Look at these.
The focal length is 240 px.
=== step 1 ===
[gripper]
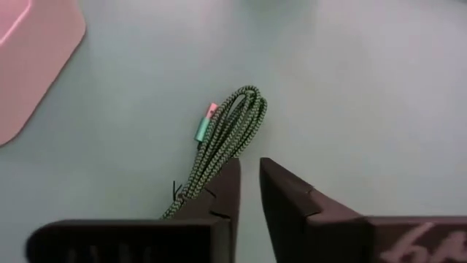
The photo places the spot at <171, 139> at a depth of 6.9 inches.
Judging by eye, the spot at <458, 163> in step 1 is 7.5 inches from the camera.
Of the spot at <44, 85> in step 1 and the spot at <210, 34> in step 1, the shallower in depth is the spot at <44, 85> in step 1.
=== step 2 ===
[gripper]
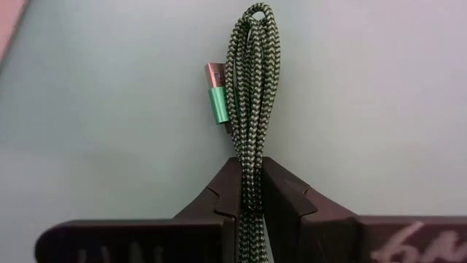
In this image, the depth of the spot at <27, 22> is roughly 5.0 inches.
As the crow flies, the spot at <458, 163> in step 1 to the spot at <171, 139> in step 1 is 9.1 inches.
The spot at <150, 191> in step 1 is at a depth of 6.5 inches.
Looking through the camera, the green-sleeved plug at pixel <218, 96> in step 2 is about 4.3 inches away.
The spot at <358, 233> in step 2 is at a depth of 1.6 inches.
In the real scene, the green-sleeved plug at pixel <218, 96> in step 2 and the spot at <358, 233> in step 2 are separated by 3.2 inches, point to point.
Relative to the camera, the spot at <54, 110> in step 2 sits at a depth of 4.9 inches.
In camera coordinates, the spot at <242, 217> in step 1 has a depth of 6.6 inches.
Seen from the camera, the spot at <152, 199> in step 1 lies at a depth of 6.5 inches.
